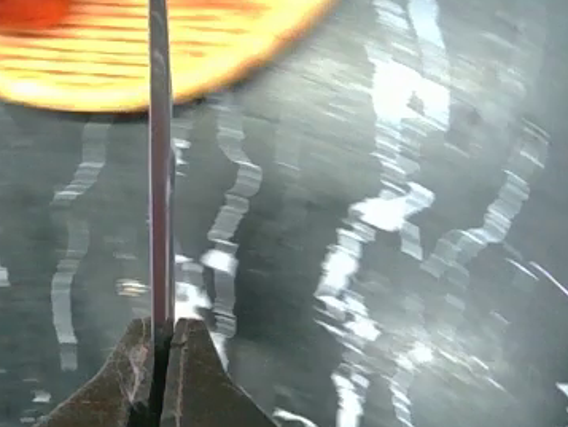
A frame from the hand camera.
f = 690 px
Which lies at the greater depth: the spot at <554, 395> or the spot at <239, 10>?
spot at <554, 395>
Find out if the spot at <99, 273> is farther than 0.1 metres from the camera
Yes.
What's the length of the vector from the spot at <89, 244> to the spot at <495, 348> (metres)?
0.142
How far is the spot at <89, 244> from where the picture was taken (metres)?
0.236
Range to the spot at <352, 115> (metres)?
0.231
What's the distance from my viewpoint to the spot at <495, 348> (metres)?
0.238
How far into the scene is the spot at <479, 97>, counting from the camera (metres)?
0.231
